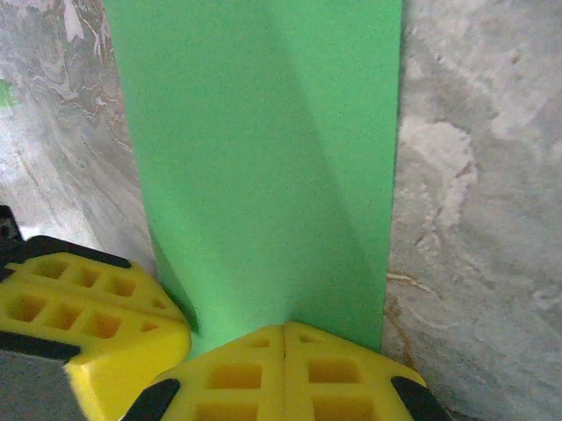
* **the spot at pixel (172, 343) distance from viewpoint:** 120 mm
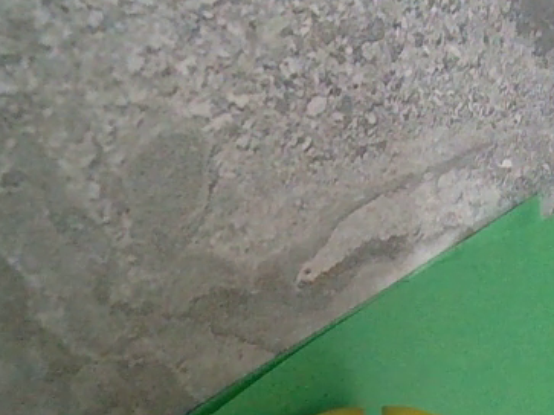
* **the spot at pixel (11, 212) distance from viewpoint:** 63 mm
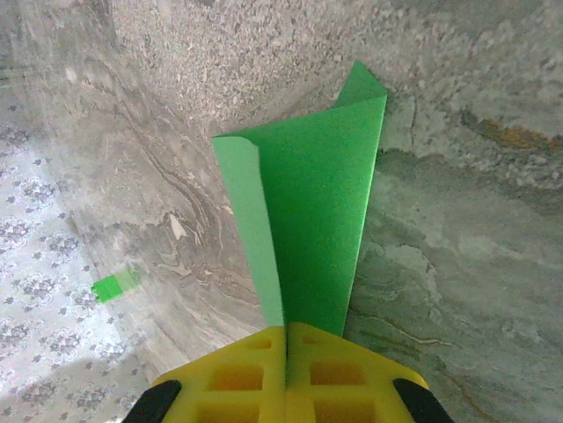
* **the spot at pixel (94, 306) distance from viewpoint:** 671 mm
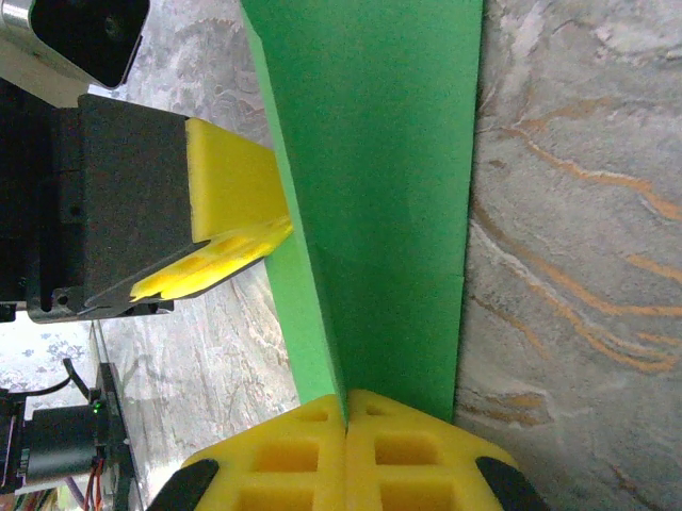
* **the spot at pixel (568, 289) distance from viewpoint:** 69 mm
